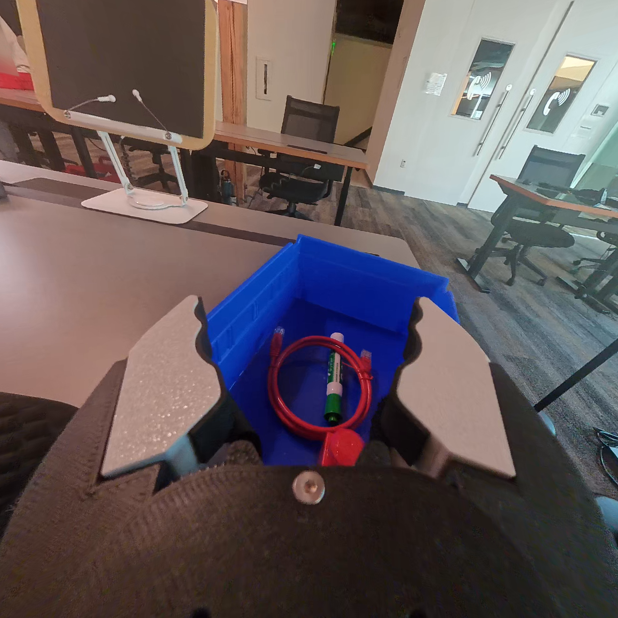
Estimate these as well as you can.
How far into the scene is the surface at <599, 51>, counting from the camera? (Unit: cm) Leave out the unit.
328.9
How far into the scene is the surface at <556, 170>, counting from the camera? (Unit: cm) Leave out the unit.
223.4
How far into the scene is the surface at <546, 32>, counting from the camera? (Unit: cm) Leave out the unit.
321.7
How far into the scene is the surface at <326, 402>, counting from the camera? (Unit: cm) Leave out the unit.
26.9
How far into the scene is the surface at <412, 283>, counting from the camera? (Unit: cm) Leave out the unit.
35.2
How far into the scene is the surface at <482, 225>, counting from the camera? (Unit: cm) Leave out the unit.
375.7
